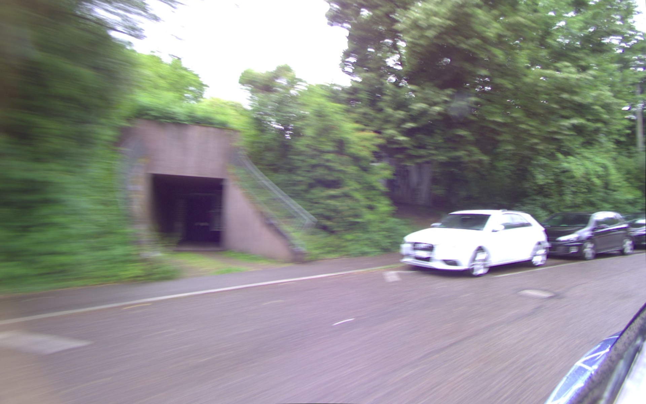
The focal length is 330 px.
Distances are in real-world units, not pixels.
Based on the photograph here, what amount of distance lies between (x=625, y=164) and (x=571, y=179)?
6910mm

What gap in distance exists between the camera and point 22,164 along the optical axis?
534 cm

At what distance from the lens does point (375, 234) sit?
10.5m

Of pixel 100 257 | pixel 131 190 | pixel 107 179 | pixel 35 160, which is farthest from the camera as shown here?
pixel 107 179

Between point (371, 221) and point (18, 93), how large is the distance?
882 cm

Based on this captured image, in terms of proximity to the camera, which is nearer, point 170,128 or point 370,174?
point 370,174

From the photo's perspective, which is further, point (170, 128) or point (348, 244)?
point (170, 128)

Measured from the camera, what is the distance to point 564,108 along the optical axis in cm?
1066

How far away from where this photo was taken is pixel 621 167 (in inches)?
805

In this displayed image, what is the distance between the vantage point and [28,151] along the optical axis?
19.7ft

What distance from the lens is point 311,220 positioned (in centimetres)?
1069

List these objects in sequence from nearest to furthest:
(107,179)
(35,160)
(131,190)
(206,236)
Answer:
1. (35,160)
2. (131,190)
3. (107,179)
4. (206,236)

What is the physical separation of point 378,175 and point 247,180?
226 inches

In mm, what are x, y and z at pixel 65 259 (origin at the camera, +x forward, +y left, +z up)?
(5810, 4406, -1018)

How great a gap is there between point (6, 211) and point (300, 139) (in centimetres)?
795

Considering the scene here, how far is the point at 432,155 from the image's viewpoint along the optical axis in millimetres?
11755

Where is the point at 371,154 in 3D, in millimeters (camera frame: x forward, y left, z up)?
(13188, -2087, 1648)

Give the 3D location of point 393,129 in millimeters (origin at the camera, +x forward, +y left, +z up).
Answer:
(11128, -2487, 2215)

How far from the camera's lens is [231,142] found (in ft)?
54.2

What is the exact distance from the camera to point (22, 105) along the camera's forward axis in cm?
561

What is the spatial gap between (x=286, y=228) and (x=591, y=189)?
17.1m

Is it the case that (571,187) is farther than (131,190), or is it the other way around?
(571,187)

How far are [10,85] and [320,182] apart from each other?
783cm
